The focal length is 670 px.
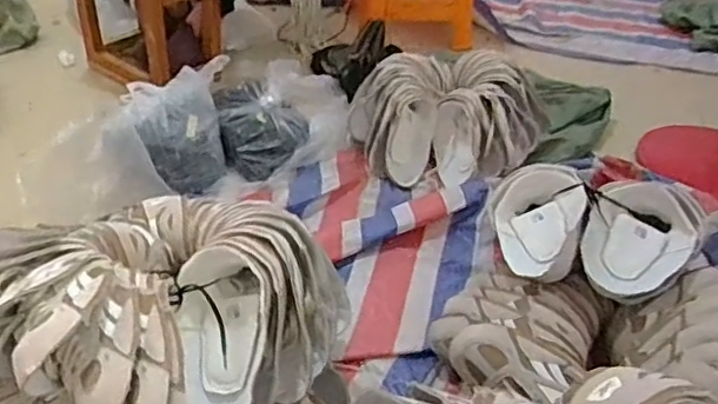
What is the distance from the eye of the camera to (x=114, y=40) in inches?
70.90

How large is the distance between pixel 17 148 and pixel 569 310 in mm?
1223

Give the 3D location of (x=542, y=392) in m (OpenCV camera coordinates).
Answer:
(0.254, 0.265, 0.916)

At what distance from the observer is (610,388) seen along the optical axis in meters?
0.617

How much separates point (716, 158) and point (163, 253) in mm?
1197

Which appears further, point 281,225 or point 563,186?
point 563,186

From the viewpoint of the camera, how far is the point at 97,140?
3.814ft

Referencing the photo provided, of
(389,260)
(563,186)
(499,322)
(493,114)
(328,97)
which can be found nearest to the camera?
(499,322)

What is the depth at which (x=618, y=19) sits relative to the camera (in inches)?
87.32

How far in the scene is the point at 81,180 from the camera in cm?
116.2

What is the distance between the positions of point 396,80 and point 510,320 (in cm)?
68.1

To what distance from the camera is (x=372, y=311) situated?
121.4 centimetres

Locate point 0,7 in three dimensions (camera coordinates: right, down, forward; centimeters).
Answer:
(-98.8, -53.4, 187.2)

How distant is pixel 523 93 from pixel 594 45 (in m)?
0.728

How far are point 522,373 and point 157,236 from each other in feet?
1.888

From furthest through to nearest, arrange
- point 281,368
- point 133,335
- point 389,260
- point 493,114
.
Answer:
point 493,114, point 389,260, point 281,368, point 133,335

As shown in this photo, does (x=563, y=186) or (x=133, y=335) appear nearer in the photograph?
(x=133, y=335)

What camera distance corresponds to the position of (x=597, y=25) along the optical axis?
2167 mm

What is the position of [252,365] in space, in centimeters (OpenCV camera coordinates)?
(-13.4, 20.5, 83.3)

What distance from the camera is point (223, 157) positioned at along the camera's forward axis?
144.8 centimetres

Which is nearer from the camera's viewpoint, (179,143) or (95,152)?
(95,152)

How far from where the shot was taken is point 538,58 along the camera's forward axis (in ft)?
6.954

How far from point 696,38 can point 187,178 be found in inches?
62.46
